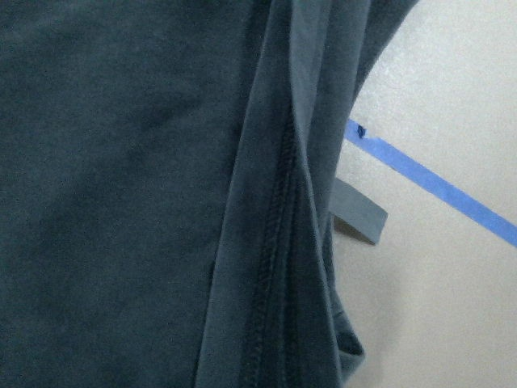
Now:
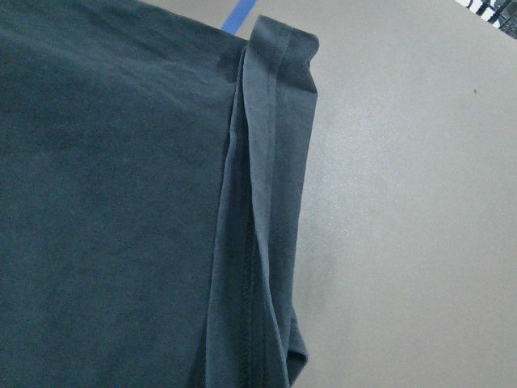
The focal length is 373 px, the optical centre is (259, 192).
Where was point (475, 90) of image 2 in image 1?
out of view
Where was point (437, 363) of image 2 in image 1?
out of view
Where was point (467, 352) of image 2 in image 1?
out of view
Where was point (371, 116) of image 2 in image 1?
out of view
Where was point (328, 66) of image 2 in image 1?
out of view
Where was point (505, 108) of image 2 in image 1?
out of view
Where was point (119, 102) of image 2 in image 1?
out of view
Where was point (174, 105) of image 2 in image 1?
out of view
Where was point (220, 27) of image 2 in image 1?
out of view
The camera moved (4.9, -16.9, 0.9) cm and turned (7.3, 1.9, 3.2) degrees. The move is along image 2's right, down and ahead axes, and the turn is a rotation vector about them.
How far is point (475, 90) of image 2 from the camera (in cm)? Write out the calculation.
Same point in image 1: out of view, so can't triangulate
Depth: about 29.8 cm
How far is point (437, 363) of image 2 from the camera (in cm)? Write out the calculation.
Same point in image 1: out of view, so can't triangulate
Depth: about 22.3 cm
